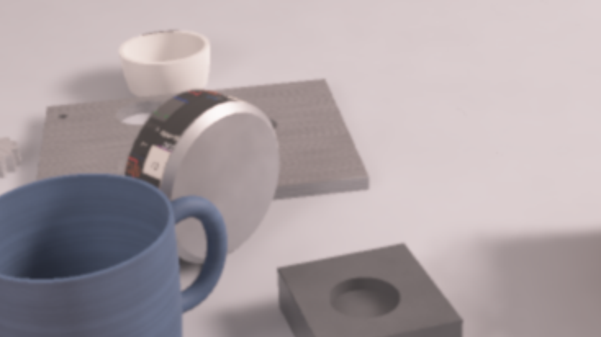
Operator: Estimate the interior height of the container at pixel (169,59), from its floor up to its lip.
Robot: 2.3 cm
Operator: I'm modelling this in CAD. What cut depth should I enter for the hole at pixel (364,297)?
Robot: 0.7 cm
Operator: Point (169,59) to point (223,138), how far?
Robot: 27.4 cm
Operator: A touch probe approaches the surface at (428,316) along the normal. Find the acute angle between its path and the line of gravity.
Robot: 1°
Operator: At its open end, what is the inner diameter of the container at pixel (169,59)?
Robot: 5.8 cm
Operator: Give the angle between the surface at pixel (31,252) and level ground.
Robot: 89°
